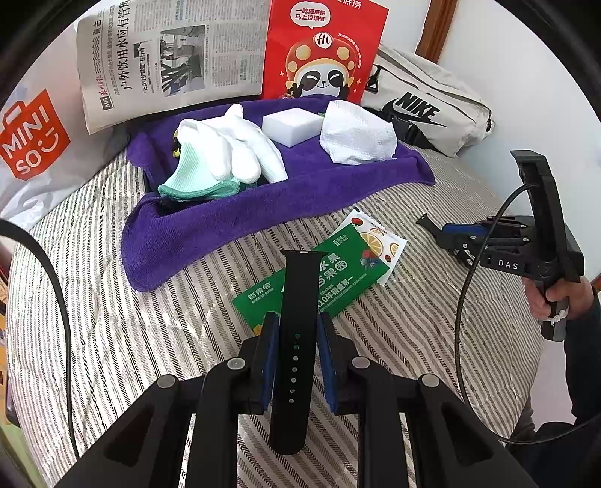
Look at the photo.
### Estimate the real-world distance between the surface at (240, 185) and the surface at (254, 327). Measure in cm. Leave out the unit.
10.6

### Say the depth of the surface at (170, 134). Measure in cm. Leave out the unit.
23.4

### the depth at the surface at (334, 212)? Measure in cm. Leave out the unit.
22.3

